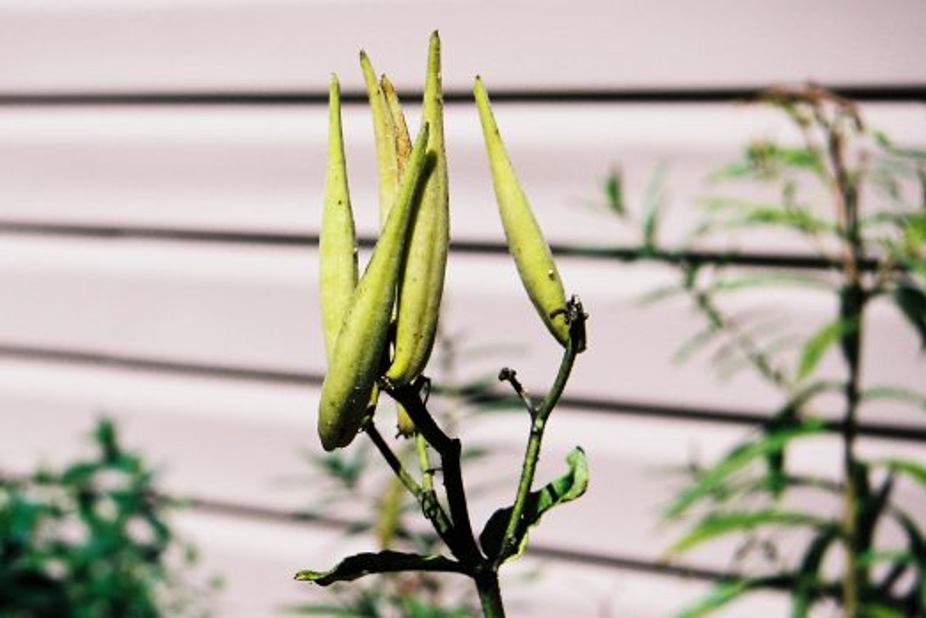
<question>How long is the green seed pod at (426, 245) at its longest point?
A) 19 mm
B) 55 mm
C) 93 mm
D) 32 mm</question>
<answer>C) 93 mm</answer>
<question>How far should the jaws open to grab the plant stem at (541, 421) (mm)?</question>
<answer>4 mm.</answer>
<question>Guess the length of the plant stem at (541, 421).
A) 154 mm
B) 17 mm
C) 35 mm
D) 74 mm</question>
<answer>D) 74 mm</answer>
